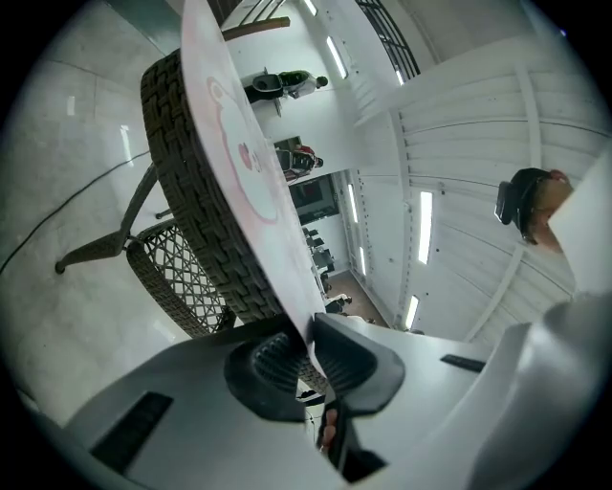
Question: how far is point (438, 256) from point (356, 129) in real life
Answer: 3.00 m

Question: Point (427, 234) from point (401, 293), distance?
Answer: 1.99 m

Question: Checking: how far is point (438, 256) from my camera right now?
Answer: 1.94 m

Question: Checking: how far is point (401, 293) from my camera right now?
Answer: 3.08 m

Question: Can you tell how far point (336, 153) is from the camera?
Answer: 2.89 m

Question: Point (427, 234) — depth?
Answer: 1.74 m

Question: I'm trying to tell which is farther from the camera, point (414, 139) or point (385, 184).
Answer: point (385, 184)

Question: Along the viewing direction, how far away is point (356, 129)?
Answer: 2.56 m

